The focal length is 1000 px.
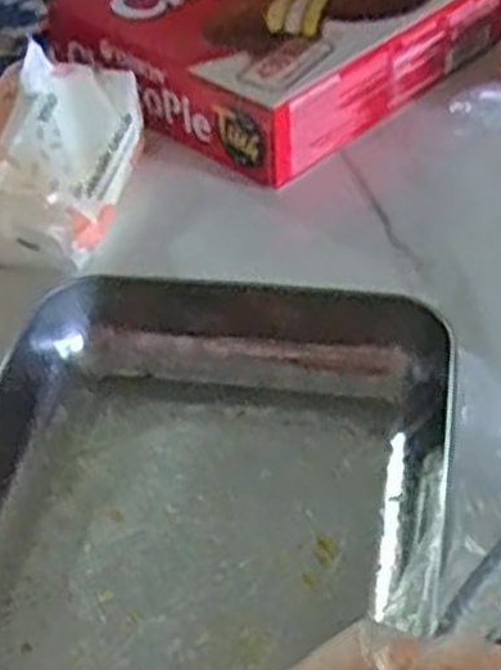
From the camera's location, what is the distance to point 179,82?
619mm

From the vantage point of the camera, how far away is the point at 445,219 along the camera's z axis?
58.8cm

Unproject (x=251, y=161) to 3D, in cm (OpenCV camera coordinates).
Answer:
(0.0, -10.4, 60.3)

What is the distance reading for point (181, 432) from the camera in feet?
1.523

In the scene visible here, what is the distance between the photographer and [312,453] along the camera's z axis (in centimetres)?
44.9

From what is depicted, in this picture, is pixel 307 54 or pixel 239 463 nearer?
pixel 239 463

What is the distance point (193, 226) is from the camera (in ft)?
1.936

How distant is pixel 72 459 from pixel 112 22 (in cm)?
34.7

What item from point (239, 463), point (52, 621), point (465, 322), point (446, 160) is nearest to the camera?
point (52, 621)

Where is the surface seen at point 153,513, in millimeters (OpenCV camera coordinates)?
(-42, 77, 431)

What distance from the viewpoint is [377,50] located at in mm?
617

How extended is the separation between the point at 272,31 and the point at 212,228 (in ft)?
0.470

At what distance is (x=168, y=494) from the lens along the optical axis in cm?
43.9

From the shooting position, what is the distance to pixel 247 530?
1.393 ft

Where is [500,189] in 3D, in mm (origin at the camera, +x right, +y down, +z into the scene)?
(148, -86, 603)

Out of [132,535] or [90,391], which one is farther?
[90,391]

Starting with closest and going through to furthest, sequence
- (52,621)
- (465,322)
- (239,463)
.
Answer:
(52,621) → (239,463) → (465,322)

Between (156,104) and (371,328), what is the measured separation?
267 millimetres

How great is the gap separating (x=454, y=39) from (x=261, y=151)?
0.549 ft

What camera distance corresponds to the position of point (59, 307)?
1.569ft

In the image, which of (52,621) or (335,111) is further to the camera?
(335,111)

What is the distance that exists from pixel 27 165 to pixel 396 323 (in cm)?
22.4

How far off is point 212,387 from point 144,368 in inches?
1.37
